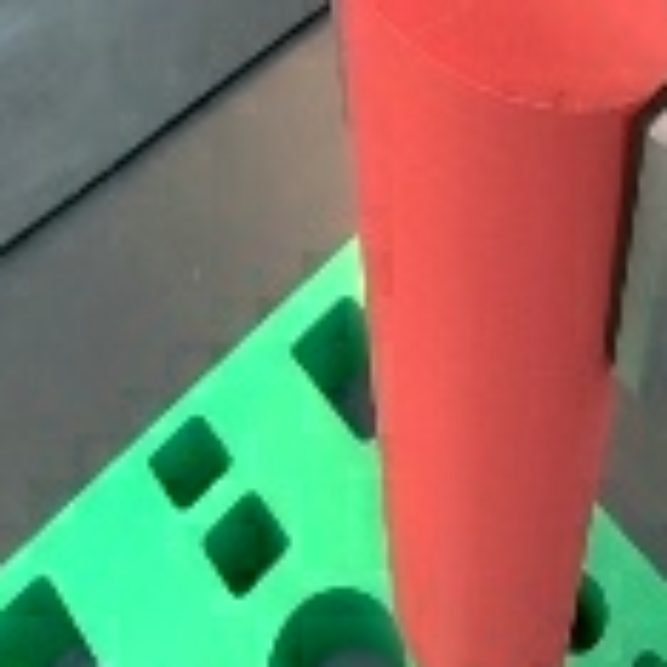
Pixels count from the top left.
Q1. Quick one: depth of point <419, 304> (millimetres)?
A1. around 132 mm

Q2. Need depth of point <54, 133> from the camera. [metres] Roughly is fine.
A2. around 0.51 m

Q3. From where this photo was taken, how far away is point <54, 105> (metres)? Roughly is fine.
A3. around 0.51 m

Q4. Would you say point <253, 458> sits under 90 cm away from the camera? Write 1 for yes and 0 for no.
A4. 1

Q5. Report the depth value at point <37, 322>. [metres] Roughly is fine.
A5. around 0.48 m

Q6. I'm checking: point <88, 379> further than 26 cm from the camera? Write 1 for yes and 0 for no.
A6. 1

